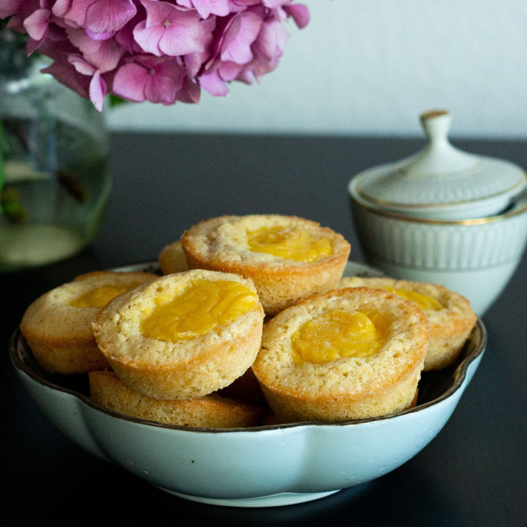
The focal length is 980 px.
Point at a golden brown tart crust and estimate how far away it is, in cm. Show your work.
Location: (264, 266)
Opposite edges: (182, 238), (340, 276)
Size in pixels = √((340 - 182)² + (276 - 238)²) = 163 px
Actual size ≈ 7.3 cm
Depth = focal length × actual size / size in pixels = 980 × 7.3 / 163 = 43.9 cm
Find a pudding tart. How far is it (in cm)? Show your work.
Location: (342, 357)
Opposite edges: (257, 377), (428, 334)
Size in pixels = √((428 - 257)² + (377 - 334)²) = 176 px
Actual size ≈ 7.3 cm
Depth = focal length × actual size / size in pixels = 980 × 7.3 / 176 = 40.6 cm
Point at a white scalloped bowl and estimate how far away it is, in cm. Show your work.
Location: (254, 447)
Opposite edges: (47, 418), (427, 440)
Size in pixels = √((427 - 47)² + (440 - 418)²) = 381 px
Actual size ≈ 14.9 cm
Depth = focal length × actual size / size in pixels = 980 × 14.9 / 381 = 38.3 cm
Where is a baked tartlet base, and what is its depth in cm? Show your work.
Location: (171, 409)
Opposite edges: (90, 392), (259, 420)
Size in pixels = √((259 - 90)² + (420 - 392)²) = 171 px
Actual size ≈ 7.0 cm
Depth = focal length × actual size / size in pixels = 980 × 7.0 / 171 = 40.1 cm
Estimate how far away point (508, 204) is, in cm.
55.7
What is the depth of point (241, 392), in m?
0.427
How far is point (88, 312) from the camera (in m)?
0.445
